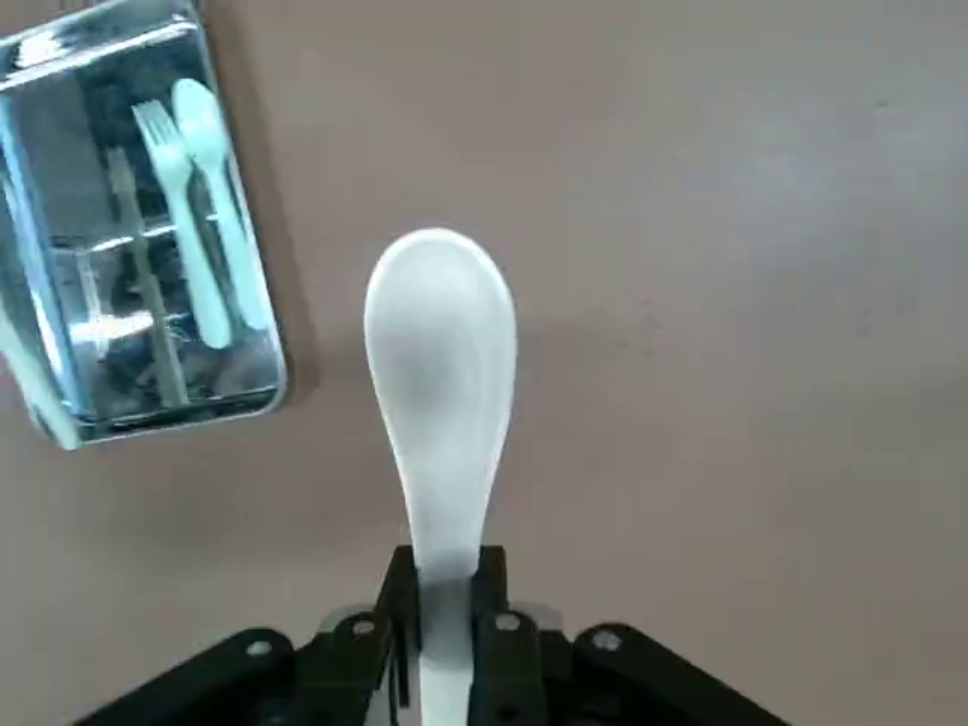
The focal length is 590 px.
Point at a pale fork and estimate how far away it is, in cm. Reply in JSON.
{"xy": [167, 147], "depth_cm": 37.6}
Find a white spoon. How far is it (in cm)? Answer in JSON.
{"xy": [442, 328], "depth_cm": 14.6}
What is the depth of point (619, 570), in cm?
37.3
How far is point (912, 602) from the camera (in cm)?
34.1
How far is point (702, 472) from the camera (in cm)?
35.2
